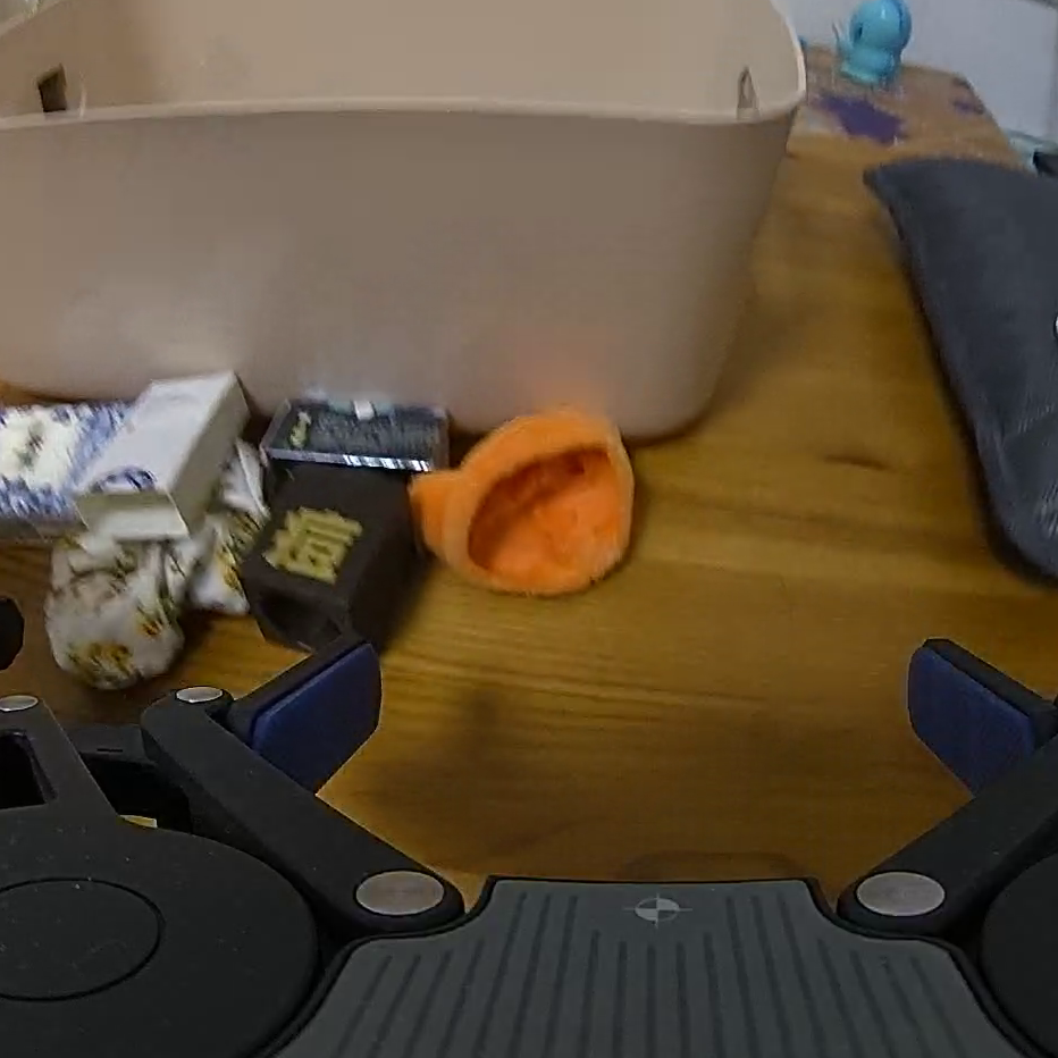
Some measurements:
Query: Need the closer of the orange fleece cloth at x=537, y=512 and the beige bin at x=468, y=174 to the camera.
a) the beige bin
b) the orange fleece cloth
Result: a)
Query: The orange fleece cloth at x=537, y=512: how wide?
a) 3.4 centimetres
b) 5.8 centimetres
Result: b)
